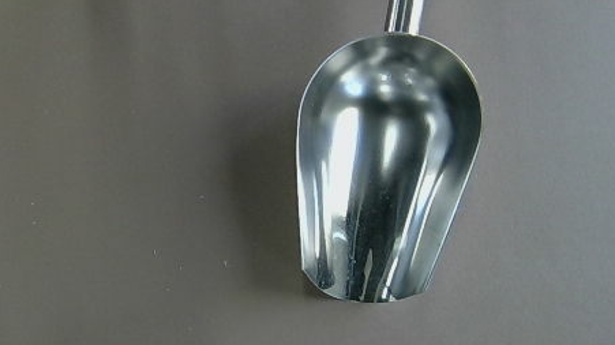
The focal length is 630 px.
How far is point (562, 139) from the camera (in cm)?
36.1
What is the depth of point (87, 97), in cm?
39.2
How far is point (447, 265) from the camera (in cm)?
36.0
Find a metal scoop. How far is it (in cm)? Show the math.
Pixel: (387, 137)
Edges: (304, 96), (479, 104)
Apparent size = √((479 − 304)² + (104 − 96)²) = 175 px
Actual size ≈ 9.0 cm
Distance from the camera = focal length × actual size ÷ apparent size = 630 × 9.0 ÷ 175 = 32.4 cm
